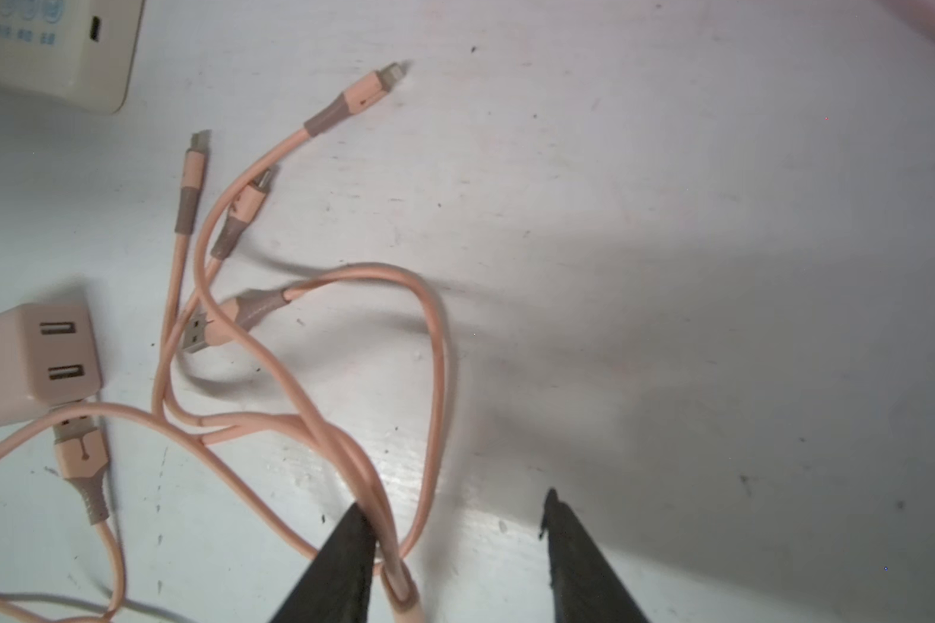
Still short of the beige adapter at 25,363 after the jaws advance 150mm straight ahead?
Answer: No
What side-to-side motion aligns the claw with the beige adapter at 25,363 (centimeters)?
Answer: left 17.0
